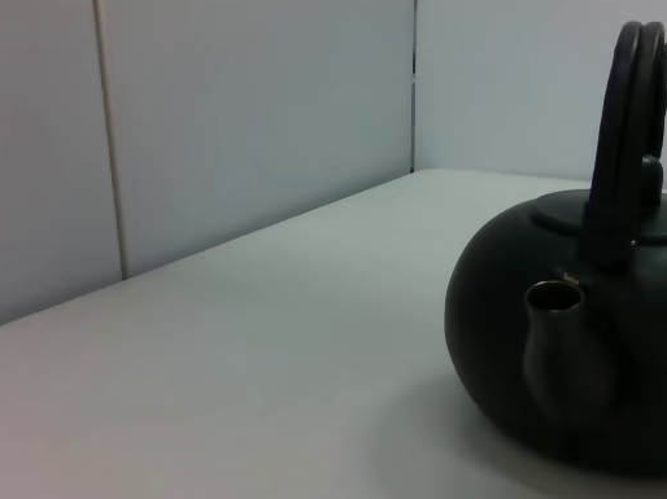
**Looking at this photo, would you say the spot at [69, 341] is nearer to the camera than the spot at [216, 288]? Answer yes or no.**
Yes

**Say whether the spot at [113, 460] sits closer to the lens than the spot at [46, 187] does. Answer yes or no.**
Yes

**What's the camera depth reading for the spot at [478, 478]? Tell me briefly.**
I'd say 289 millimeters.

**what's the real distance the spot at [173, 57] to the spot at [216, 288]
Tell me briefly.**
Around 156 millimeters, point to point.

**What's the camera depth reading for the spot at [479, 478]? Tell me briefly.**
Approximately 289 millimeters.

